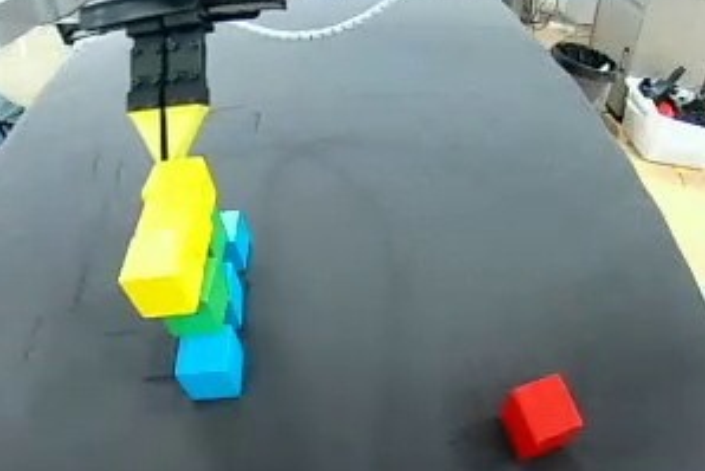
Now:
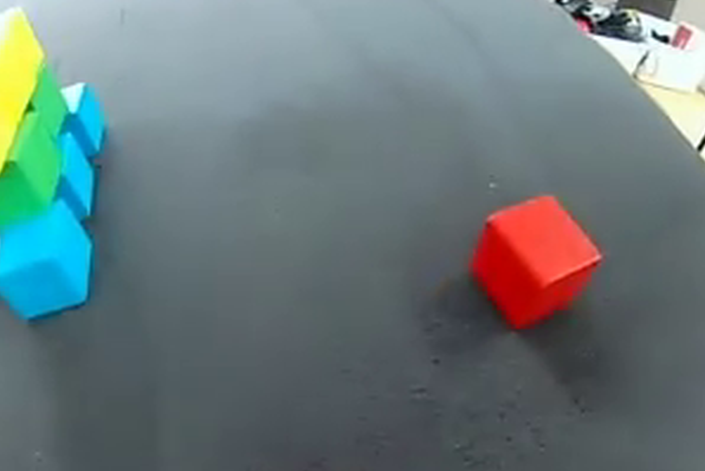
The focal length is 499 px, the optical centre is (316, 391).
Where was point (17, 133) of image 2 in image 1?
[205, 276]
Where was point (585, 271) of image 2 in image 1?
[570, 431]
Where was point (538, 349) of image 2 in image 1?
out of view
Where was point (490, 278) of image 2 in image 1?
[507, 425]
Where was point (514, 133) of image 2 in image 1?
[555, 299]
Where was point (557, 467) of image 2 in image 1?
out of view
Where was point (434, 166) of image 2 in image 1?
[489, 328]
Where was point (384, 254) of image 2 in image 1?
[444, 396]
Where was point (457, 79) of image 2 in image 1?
[522, 242]
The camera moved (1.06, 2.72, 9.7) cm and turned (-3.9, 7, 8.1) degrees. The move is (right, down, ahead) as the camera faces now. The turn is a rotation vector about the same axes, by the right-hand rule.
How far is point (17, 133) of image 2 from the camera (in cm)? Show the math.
In image 1: (205, 276)
Lens distortion: too large to triangulate
Depth by eye ~ 13.8 cm
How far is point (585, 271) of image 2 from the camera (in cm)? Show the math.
In image 1: (570, 431)
Lens distortion: too large to triangulate
Depth by eye ~ 14.2 cm
